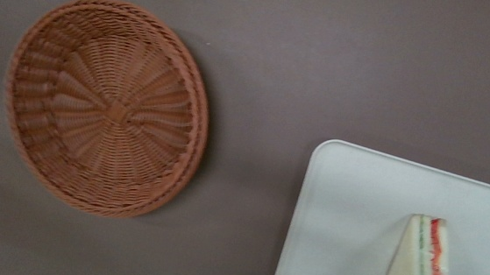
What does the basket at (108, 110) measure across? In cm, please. roughly 28.7 cm
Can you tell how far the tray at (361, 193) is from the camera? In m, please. Around 0.498 m.
